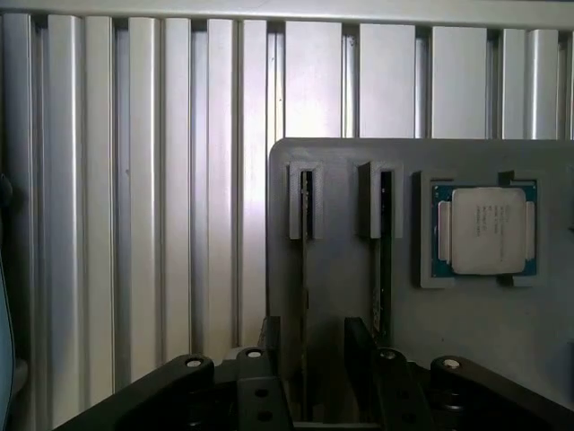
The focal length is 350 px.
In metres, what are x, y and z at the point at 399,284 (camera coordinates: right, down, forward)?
(0.058, 0.033, 0.182)

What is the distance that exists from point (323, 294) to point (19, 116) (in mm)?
183

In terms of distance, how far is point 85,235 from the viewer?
185 mm

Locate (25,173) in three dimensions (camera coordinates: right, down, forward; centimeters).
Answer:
(-13.6, -2.4, 18.2)

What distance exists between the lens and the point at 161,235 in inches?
7.41

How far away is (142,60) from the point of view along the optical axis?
0.18 metres

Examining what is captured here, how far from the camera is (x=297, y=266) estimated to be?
181 mm

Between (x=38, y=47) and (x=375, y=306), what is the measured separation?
0.726 feet

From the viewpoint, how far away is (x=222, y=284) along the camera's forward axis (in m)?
0.19

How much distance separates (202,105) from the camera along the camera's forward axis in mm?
188

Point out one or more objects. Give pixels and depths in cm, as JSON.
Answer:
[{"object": "ram", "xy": [304, 278], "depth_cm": 15.9}, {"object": "grey holder", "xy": [341, 180], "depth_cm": 18.1}, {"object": "slatted metal table", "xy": [134, 224], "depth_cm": 18.6}]

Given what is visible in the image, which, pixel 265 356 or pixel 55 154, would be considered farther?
pixel 55 154

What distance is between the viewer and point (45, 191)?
0.602 feet

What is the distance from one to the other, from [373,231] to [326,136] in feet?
0.20

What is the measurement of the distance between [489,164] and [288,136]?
107mm

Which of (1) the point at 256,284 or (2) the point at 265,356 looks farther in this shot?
(1) the point at 256,284

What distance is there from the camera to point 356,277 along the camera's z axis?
181 millimetres
